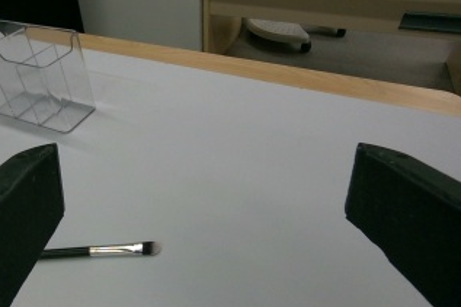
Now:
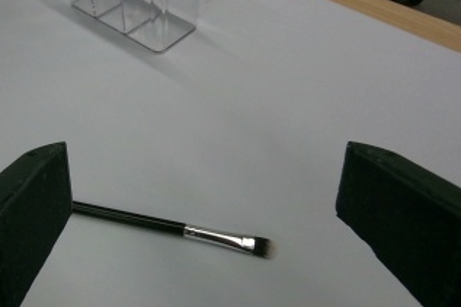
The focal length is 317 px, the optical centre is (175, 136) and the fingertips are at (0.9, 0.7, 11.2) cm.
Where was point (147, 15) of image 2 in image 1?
[58, 107]
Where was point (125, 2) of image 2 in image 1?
[39, 101]
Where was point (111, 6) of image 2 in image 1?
[26, 107]
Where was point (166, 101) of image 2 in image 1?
[74, 165]
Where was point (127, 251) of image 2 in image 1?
[44, 280]
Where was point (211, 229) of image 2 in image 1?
[110, 244]
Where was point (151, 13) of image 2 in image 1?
[60, 105]
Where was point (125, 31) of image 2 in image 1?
[40, 122]
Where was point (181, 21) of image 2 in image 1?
[82, 106]
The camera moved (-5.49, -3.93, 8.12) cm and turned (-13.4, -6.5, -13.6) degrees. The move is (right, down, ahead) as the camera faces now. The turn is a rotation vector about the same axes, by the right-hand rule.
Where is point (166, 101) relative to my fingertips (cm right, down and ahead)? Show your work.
Match in image 1: (74, 165)
Lens distortion: small
Without the rotation = (74, 165) rotated by (13.4, 6.5, 13.6) degrees = (116, 71)
Disparity in x = 116 - 166 = -50 px
Pixels from centre = 116 - 175 = -59 px
Depth = (focal length * move right - pixels from centre * move ahead) / disparity = (317 * (-5.49) - (-59) * 8.12) / (-50) = (-1740.33 - (-479.08)) / (-50) = -1261.25 / (-50) = 25.2 cm
Right of the camera = (x - centre x) * depth / focal length = (166 - 175) * 25.2 / 317 = -0.7 cm
Down from the camera = (y - centre y) * depth / focal length = (101 - 136) * 25.2 / 317 = -2.8 cm
Offset = (right, down, depth) - fingertips = (-0.7, -2.8, 25.2) - (0.9, 0.7, 11.2) = (-1.6, -3.5, 14.0) cm
If I closed now, would that point be between the fingertips? no
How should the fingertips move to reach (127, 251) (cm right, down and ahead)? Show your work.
Match in image 1: (44, 280)
Lens distortion: small
Without the rotation = (44, 280) rotated by (13.4, 6.5, 13.6) degrees = (72, 168)
Disparity in y = 168 - 251 = -83 px
Pixels from centre = 168 - 136 = 32 px
Depth = (focal length * move down - pixels from centre * move ahead) / disparity = (317 * (-3.93) - 32 * 8.12) / (-83) = (-1245.81 - 259.84) / (-83) = -1505.65 / (-83) = 18.1 cm
Right of the camera = (x - centre x) * depth / focal length = (127 - 175) * 18.1 / 317 = -2.7 cm
Down from the camera = (y - centre y) * depth / focal length = (251 - 136) * 18.1 / 317 = 6.6 cm
Offset = (right, down, depth) - fingertips = (-2.7, 6.6, 18.1) - (0.9, 0.7, 11.2) = (-3.6, 5.9, 6.9) cm
If I closed now, would that point be between the fingertips? no
